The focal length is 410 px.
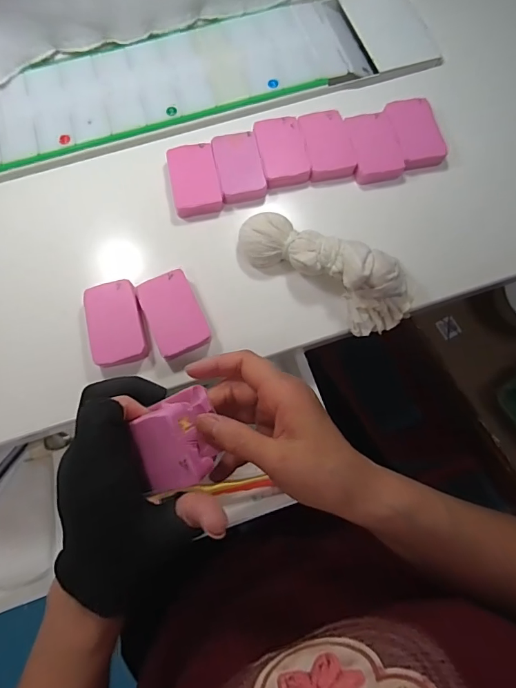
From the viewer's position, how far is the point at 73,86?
1.315 ft

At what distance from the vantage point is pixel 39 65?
410 millimetres

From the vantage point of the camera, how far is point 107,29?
40.7cm

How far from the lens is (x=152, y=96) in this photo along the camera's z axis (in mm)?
403

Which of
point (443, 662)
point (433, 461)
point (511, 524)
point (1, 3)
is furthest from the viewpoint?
point (433, 461)

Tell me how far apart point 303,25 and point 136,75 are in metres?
0.201

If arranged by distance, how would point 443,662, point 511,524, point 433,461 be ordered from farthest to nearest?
point 433,461 → point 511,524 → point 443,662

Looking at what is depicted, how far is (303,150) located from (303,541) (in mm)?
350

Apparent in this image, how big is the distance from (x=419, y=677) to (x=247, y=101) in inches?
18.19

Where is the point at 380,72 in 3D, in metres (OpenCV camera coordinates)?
(0.138, -0.310, 0.432)

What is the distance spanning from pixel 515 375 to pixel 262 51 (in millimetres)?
550

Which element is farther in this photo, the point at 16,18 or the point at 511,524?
the point at 16,18

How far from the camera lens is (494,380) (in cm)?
62.5

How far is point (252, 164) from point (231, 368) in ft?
0.713

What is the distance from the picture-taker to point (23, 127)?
0.388 meters

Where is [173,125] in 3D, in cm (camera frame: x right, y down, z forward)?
(-8.9, -23.3, 39.9)

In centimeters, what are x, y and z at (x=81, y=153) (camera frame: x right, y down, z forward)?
(-18.4, -20.1, 39.3)

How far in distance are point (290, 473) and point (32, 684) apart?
7.96 inches

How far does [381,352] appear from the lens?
74.6cm

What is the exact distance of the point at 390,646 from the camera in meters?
0.241

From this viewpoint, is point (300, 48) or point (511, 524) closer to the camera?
point (511, 524)

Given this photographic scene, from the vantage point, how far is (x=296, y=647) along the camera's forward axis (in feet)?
0.862

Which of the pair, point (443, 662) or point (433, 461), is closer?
point (443, 662)
